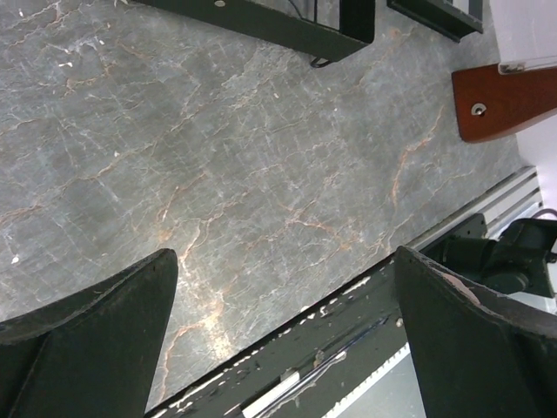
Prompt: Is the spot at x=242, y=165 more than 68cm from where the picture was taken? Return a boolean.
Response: False

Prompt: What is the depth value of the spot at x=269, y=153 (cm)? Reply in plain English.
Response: From the viewpoint of this photo, the spot at x=269, y=153 is 38.5cm away.

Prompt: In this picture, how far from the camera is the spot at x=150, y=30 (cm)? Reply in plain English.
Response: The photo places the spot at x=150, y=30 at a depth of 32.5cm.

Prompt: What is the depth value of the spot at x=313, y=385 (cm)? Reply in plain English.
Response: The range from the camera to the spot at x=313, y=385 is 40.9cm.

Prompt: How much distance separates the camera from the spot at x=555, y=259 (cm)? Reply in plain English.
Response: The spot at x=555, y=259 is at a depth of 39.3cm.

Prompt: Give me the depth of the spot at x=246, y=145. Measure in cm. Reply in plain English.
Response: From where the picture was taken, the spot at x=246, y=145 is about 37.2cm away.

